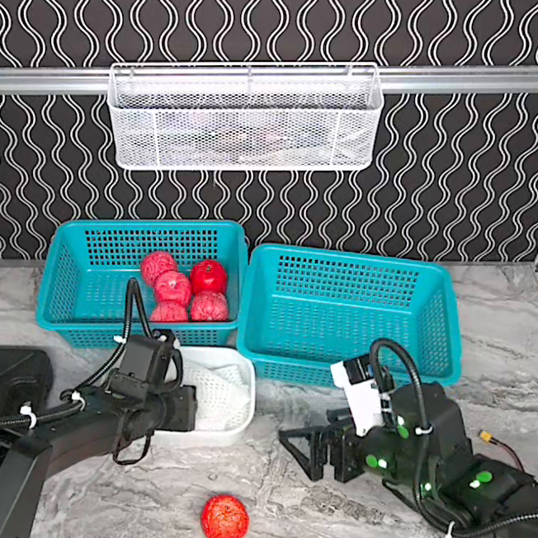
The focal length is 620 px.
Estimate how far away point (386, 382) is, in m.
0.717
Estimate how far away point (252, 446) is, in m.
0.979
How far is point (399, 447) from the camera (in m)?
0.670
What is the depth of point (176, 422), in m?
0.880
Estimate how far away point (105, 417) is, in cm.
66.4
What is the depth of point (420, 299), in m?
1.118
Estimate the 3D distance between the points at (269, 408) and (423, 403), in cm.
44.8
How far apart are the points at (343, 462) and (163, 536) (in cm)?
31.9
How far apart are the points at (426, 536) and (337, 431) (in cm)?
29.8
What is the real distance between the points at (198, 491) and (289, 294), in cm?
41.3
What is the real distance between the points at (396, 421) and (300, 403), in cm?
38.2
